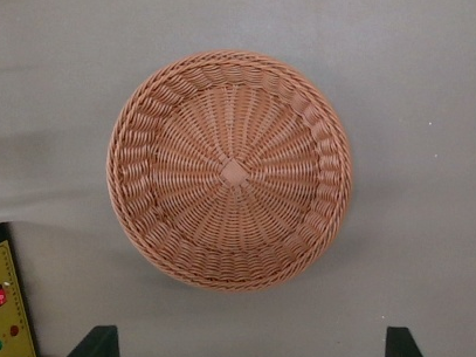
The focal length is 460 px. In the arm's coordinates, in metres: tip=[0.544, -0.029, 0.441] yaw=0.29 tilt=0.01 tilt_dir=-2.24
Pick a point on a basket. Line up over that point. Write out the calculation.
Basket: at (230, 169)
Going straight down, the gripper lands at: (281, 172)
Error right in the image ~ -0.064 m
Error up in the image ~ 0.005 m
Image right, in the arm's axes = (cos(yaw), sin(yaw)) = (cos(0.29), sin(0.29)) = (0.958, 0.286)
Image up, in the arm's axes = (-sin(yaw), cos(yaw)) = (-0.286, 0.958)
Move = error right * image right + error up * image up = -0.064 * (0.958, 0.286) + 0.005 * (-0.286, 0.958) = (-0.063, -0.014) m
New position = tip + move = (0.544, -0.029) + (-0.063, -0.014) = (0.481, -0.043) m
Distance to move = sqrt((-0.063)**2 + (-0.014)**2) = 0.065 m
Lined up to begin with (within 0.02 m)? 0.065 >= 0.02, so no
